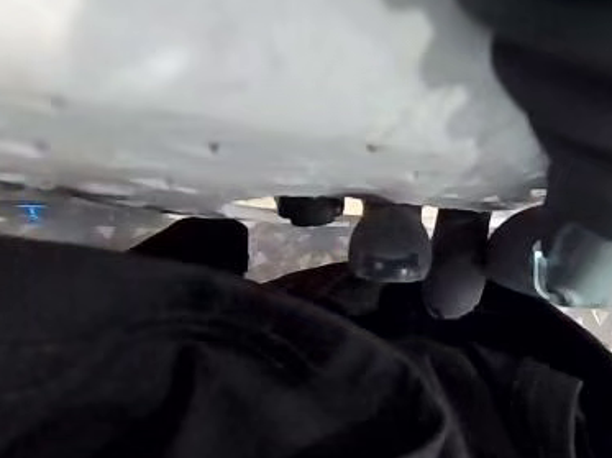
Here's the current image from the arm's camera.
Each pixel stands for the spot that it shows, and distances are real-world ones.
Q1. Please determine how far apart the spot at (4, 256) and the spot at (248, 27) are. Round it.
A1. Approximately 4 centimeters.

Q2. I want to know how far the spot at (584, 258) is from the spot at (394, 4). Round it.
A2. Approximately 5 centimeters.

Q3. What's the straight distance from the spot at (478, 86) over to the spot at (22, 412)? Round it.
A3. Approximately 7 centimeters.

